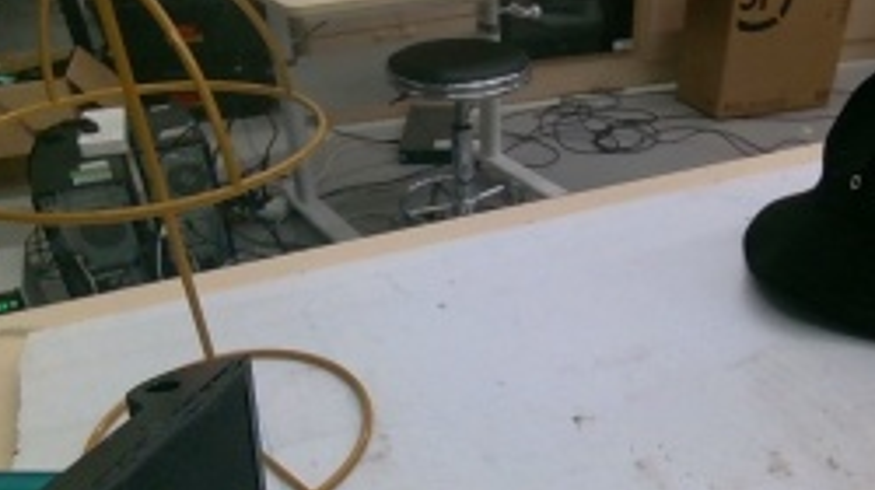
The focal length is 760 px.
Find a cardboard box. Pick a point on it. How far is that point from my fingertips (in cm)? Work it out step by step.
Where the fingertips would meet: pixel (590, 403), depth ≈ 11.4 cm
Cardboard box: pixel (761, 15), depth ≈ 256.7 cm
Ahead = object depth - fingertip depth = 256.7 - 11.4 = 245.3 cm
Right of the fingertips ≈ 78.9 cm
Down from the fingertips ≈ -115.4 cm
Total distance = √(ahead² + right² + down²) = √(245.3² + 78.9² + (-115.4)²) = 282.3 cm
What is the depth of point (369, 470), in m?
0.422
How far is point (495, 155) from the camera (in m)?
2.264
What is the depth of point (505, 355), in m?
0.509
